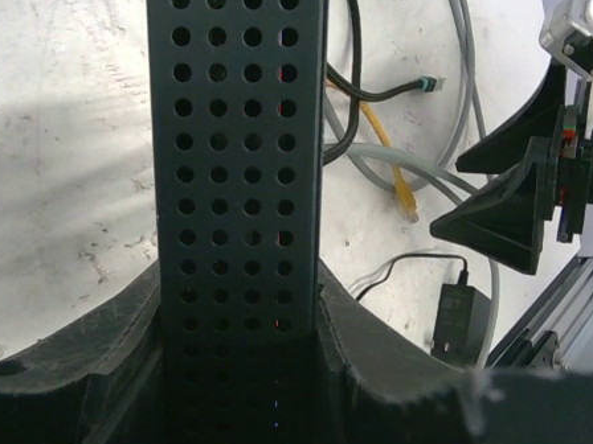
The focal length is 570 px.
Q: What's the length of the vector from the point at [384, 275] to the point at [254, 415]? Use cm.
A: Roughly 39.0 centimeters in a straight line.
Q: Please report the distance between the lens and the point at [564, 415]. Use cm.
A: Its depth is about 3.4 centimeters.
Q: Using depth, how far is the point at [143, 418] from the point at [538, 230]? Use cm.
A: It comes to 34.6 centimeters.
